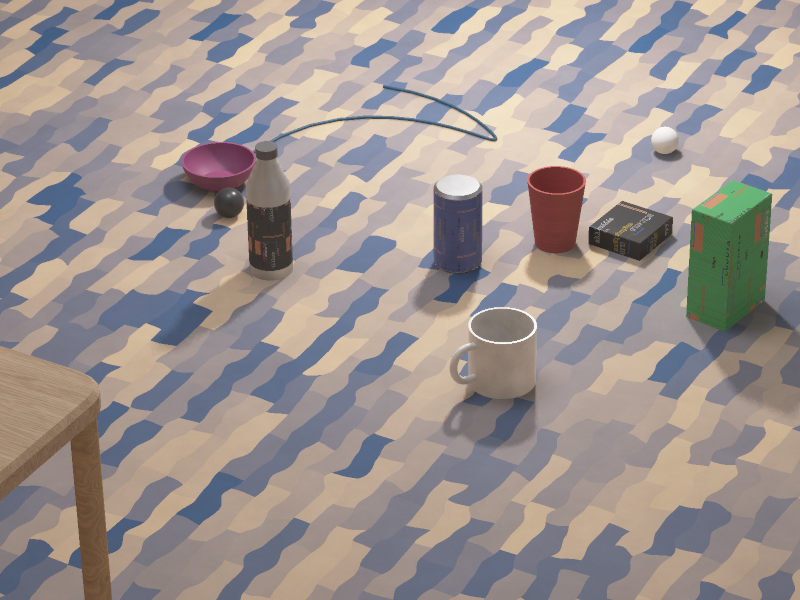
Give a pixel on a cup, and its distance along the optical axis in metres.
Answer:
(556, 207), 3.684 metres

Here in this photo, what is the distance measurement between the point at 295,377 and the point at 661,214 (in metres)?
0.615

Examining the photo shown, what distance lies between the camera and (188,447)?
3.345 meters

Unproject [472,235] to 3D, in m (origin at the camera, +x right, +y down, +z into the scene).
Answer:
(0.098, -0.087, 3.661)

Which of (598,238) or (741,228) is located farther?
(598,238)

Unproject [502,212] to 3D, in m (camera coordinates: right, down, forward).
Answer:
(0.145, -0.124, 3.831)

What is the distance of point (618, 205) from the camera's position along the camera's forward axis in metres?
3.787

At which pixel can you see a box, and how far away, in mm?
(630,230), 3728 mm

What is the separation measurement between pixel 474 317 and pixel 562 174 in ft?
1.249

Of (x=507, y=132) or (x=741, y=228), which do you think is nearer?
(x=741, y=228)

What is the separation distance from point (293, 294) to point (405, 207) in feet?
0.910

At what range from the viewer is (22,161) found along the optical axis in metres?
3.972

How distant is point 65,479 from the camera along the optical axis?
3.290 m

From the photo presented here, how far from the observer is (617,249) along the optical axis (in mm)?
3727

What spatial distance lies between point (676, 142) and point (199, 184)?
0.697m

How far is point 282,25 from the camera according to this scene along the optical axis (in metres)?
4.348

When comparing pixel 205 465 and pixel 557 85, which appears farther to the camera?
pixel 557 85

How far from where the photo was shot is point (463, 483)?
10.744 feet

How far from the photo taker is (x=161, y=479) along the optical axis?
328.8 cm
